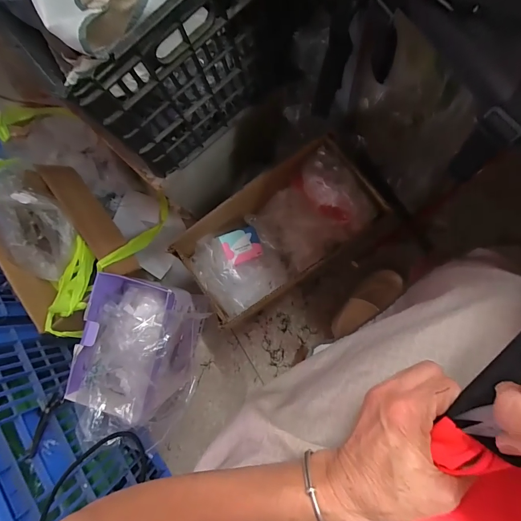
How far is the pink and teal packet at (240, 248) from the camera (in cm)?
89.5
